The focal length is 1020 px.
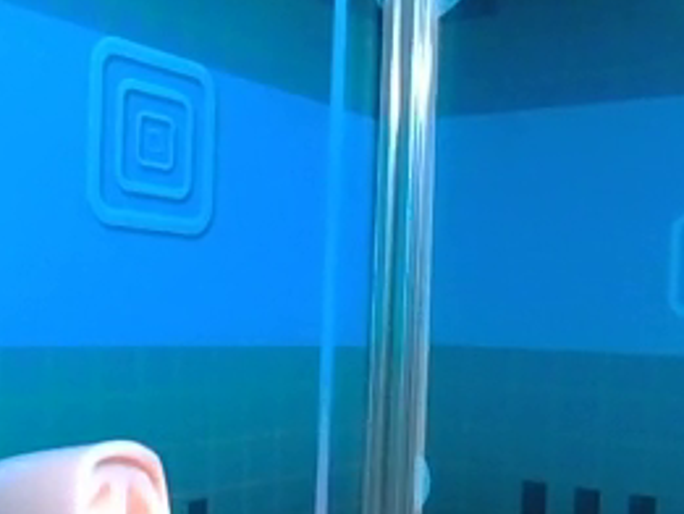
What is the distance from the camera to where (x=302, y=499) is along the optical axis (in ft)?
2.598

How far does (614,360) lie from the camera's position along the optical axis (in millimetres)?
790

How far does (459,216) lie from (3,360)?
0.429 m

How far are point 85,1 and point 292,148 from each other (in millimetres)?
216

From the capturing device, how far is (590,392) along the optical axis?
31.37 inches

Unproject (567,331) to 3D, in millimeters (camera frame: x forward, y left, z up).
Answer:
(811, -175, -60)

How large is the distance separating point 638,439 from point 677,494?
0.049 meters

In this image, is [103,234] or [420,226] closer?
[103,234]

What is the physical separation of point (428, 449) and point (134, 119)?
38.9cm

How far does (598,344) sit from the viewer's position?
797mm

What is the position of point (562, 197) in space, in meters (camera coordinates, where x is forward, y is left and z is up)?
(0.821, -0.170, 0.044)

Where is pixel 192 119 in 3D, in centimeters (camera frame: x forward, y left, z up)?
(69.6, 10.1, 9.1)

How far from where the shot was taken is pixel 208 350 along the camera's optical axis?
0.704 meters

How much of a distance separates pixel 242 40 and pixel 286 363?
0.237m

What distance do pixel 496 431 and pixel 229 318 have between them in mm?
256

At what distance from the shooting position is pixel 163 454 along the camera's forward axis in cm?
66.4

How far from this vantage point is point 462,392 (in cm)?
85.5

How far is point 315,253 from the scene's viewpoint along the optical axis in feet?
2.664

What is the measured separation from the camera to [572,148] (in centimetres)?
81.9
